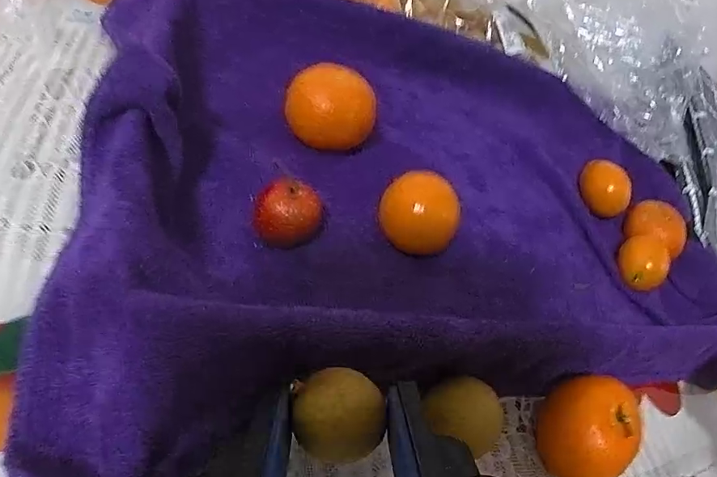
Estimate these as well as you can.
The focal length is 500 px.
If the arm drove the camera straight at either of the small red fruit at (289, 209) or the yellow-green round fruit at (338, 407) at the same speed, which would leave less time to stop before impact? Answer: the yellow-green round fruit
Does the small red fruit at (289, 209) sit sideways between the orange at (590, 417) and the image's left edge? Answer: yes
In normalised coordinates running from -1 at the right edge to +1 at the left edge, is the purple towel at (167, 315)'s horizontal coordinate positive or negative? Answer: positive
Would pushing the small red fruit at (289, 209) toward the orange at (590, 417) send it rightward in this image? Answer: yes
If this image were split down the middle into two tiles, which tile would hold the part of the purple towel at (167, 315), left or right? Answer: left
